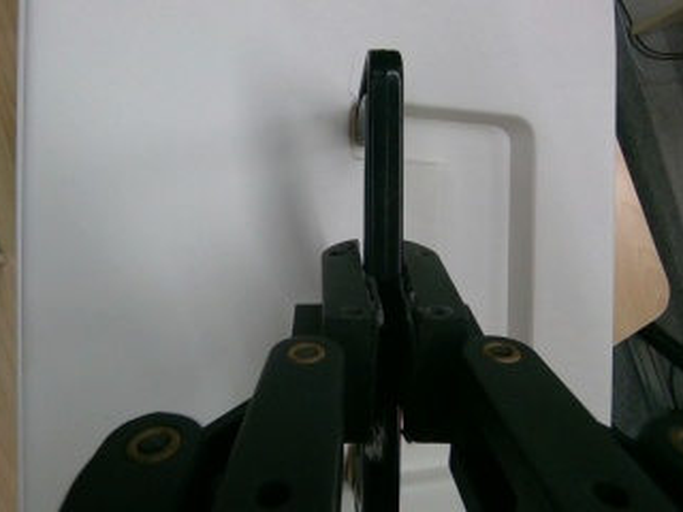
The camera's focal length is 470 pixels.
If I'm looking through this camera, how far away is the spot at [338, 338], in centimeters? 7.8
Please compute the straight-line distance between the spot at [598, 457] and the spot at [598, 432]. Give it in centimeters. 0.5
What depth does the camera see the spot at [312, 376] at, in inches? 2.6
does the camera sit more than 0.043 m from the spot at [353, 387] yes
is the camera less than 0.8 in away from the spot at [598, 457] no
